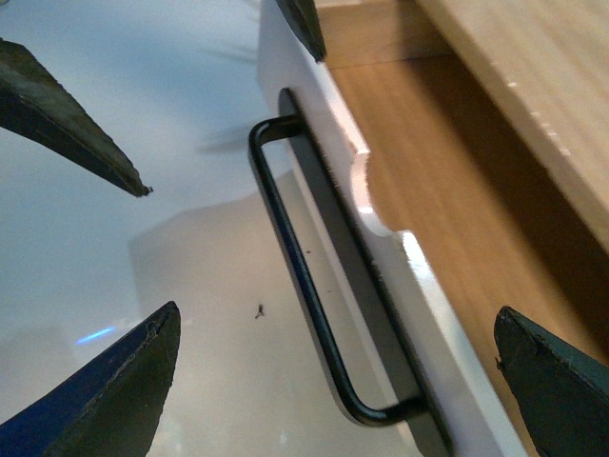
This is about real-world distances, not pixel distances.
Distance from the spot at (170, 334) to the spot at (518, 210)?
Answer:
9.9 in
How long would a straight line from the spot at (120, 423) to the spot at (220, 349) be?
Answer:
9.7 in
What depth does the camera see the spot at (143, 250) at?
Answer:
13.3 in
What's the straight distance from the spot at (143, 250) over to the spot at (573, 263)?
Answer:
13.2 in
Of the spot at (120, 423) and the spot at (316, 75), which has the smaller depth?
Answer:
The spot at (120, 423)
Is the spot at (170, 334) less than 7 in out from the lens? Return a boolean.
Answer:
True
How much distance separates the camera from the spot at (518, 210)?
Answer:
10.3 in
